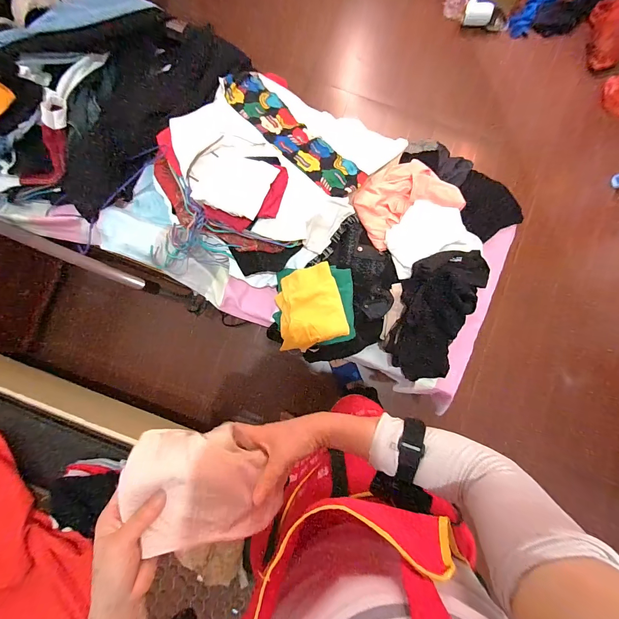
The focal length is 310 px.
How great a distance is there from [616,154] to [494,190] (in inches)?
37.15

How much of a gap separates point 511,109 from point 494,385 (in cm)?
123.0

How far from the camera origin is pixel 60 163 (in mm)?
777

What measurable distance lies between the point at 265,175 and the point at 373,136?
0.372 m

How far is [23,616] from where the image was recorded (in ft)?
2.671

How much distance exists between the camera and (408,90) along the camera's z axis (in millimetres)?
1460

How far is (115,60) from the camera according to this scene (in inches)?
32.13

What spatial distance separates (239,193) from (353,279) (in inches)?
12.57

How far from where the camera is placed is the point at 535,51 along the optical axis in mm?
1315

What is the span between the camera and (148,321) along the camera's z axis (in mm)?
1229

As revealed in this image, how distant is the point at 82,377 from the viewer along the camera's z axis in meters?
1.183

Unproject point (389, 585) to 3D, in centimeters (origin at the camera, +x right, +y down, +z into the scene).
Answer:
(5.7, 19.7, 22.1)

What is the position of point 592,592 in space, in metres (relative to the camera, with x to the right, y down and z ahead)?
(0.163, 0.163, 0.178)

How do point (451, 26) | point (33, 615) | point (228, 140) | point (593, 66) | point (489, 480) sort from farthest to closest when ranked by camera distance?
point (451, 26)
point (593, 66)
point (33, 615)
point (228, 140)
point (489, 480)

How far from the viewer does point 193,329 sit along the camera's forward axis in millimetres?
1226

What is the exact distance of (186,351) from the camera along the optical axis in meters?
1.230

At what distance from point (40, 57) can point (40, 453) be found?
0.995m

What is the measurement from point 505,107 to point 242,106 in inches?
49.24

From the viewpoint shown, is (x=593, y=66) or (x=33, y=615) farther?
(x=593, y=66)

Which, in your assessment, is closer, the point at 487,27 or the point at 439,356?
the point at 439,356

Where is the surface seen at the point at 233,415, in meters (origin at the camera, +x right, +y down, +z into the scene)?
(-0.299, 0.418, 1.226)

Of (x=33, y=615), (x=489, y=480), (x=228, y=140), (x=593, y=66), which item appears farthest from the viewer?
(x=593, y=66)

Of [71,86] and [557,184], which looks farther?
[557,184]
